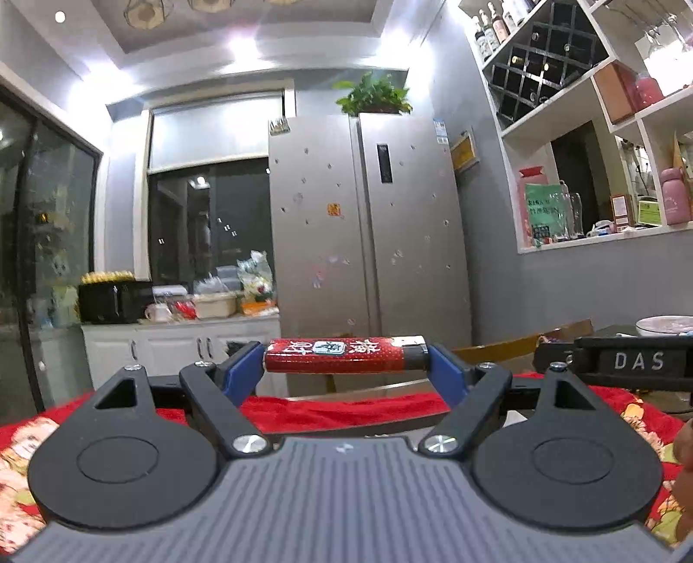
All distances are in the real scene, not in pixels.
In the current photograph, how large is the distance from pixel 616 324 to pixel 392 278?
970mm

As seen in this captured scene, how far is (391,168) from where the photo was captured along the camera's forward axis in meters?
1.480

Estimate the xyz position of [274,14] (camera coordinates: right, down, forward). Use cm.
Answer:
(-45.5, -164.1, 155.3)

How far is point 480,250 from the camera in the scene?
1.504m

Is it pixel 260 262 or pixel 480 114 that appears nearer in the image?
pixel 480 114

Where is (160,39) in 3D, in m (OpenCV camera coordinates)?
(-1.232, -1.547, 1.469)

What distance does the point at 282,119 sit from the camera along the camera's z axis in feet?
4.660

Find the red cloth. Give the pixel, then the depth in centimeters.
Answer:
[346, 409], 44.1 centimeters

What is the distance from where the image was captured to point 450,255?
59.43 inches

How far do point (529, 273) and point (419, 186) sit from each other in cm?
66.7

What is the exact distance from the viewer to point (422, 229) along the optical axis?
4.896 feet

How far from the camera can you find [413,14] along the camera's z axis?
5.105 ft

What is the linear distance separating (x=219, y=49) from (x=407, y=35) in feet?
4.263

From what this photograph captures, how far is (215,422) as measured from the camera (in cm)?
6.5

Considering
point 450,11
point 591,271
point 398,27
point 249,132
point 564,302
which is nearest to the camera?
point 591,271

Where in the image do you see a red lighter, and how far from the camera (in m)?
(341,355), 0.142 m

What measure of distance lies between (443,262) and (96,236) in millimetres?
2389

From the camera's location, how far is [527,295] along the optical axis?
1173 mm

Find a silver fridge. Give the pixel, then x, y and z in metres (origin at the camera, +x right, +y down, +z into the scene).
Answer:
(368,225), at (0.105, -0.208, 1.460)

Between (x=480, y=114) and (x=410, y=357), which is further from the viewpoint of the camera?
(x=480, y=114)
